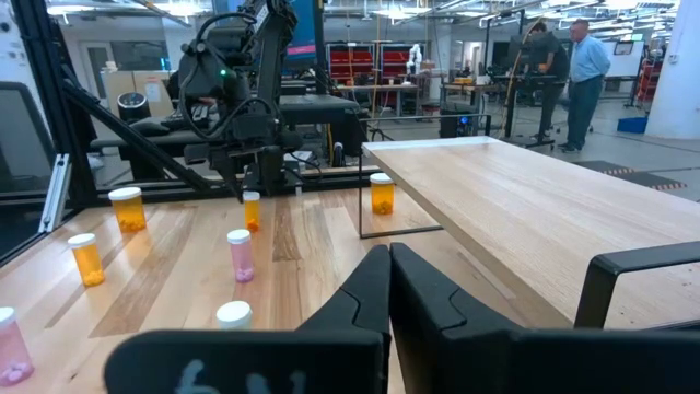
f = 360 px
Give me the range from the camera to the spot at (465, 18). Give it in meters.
about 4.010 m
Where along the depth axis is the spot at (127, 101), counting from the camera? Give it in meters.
about 1.627 m
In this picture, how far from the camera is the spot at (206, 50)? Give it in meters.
about 0.474 m
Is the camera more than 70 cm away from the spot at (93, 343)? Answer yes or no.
no
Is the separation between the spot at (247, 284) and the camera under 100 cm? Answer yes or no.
yes
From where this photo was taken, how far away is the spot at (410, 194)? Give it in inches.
about 12.1 in
